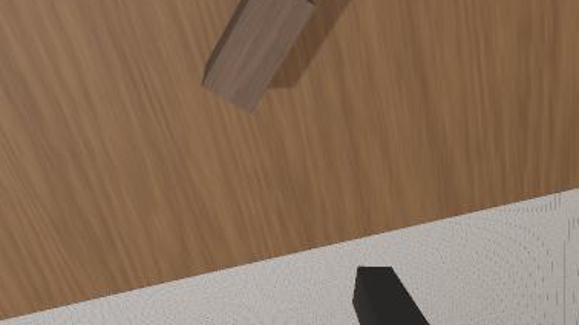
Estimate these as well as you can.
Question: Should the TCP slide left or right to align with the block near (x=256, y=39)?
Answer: It's right for the block near (x=256, y=39).

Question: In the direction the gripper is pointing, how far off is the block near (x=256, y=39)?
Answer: It's 29.4 cm.

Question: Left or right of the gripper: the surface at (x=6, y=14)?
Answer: left

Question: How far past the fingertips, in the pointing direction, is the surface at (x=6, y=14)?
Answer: 36.0 cm along the approach axis.

